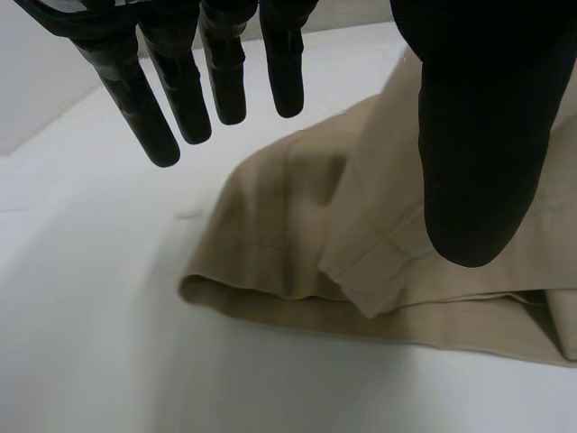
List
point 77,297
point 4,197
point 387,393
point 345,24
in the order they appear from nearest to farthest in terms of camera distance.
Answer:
point 387,393, point 77,297, point 4,197, point 345,24

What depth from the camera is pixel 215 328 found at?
21.1 centimetres

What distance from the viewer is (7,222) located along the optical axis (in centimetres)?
31.8

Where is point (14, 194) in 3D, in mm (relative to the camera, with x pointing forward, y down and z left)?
(354, -25, 277)

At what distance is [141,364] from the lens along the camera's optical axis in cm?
20.1

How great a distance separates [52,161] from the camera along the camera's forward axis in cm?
39.3

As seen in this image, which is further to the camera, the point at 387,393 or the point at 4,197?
the point at 4,197

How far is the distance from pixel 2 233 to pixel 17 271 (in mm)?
64

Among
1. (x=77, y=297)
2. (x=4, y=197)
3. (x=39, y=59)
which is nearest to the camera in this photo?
(x=77, y=297)

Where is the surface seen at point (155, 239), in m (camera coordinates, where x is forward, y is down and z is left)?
(0.274, 0.016, 0.104)

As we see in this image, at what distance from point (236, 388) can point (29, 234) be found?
0.239m

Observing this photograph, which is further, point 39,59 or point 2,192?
point 39,59

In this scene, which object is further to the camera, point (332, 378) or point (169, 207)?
point (169, 207)

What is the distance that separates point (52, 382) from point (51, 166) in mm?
270

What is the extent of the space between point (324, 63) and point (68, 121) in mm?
374

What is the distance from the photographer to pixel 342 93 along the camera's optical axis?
44.0cm

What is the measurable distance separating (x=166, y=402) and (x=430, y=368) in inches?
5.43

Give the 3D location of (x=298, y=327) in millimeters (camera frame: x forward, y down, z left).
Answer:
(205, 62, -6)

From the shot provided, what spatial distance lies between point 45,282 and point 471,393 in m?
0.282

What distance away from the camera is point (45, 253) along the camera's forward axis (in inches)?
11.03

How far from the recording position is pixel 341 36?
2.087 ft

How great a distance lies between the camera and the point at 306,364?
0.619ft

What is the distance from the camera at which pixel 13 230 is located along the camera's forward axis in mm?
308
